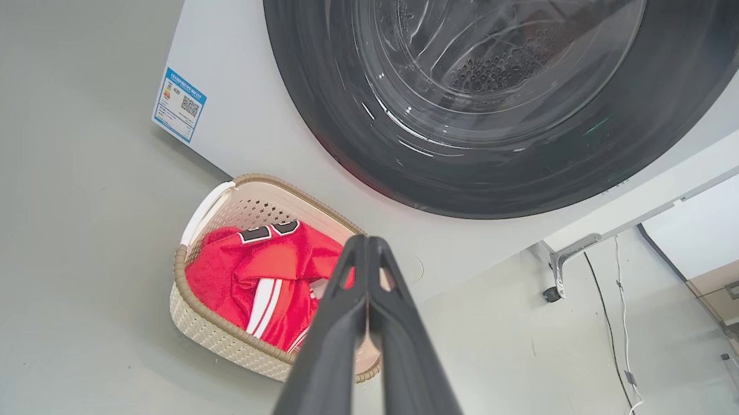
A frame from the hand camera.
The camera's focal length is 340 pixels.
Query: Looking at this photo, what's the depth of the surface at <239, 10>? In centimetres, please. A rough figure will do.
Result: 41 cm, roughly.
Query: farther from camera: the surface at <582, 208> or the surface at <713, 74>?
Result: Farther: the surface at <582, 208>
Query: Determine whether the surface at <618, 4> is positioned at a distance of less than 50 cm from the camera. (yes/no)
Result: yes
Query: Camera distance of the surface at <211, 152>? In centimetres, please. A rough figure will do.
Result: 55 cm or so.
